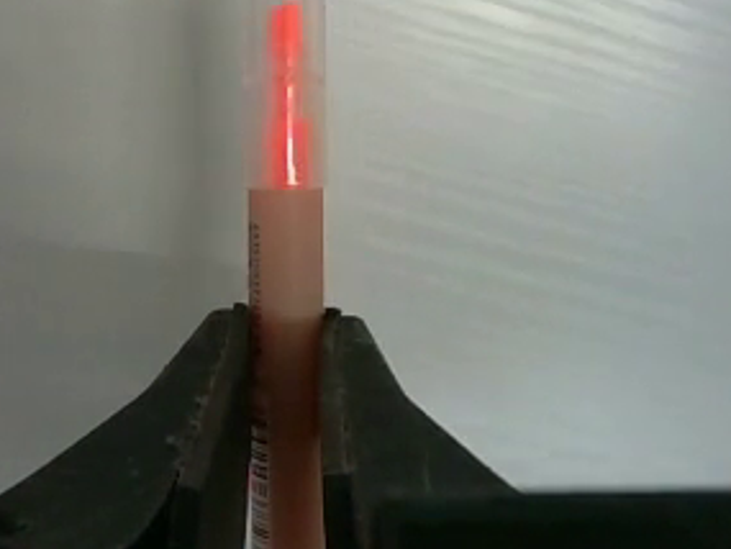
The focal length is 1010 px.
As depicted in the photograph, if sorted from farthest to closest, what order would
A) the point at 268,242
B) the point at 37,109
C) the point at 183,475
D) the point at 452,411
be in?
the point at 452,411
the point at 37,109
the point at 268,242
the point at 183,475

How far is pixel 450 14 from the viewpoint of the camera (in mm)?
178

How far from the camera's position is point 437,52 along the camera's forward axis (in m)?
0.179

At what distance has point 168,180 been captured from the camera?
0.587 ft

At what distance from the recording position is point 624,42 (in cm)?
18.2

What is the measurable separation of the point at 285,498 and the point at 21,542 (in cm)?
7.5

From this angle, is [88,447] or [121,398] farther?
[121,398]

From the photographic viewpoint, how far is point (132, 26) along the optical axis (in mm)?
172

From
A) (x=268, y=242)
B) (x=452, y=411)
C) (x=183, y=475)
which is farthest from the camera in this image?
(x=452, y=411)

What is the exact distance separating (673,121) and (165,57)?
0.307 ft

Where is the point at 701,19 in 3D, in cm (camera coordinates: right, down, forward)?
(6.2, -4.7, 18.3)

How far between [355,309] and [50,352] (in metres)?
0.057

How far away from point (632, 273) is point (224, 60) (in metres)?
0.086

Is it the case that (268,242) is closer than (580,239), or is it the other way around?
(268,242)

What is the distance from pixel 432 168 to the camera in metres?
0.184

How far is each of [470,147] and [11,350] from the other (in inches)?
3.61

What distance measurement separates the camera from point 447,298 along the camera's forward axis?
7.45 inches

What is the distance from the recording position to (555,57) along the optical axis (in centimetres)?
18.2

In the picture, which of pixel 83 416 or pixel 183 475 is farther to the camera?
pixel 83 416

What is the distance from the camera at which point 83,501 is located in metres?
0.081

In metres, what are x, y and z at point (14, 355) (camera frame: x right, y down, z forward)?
(-0.064, 0.015, 0.183)

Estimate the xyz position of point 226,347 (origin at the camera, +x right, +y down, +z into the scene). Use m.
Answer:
(-0.018, 0.009, 0.127)
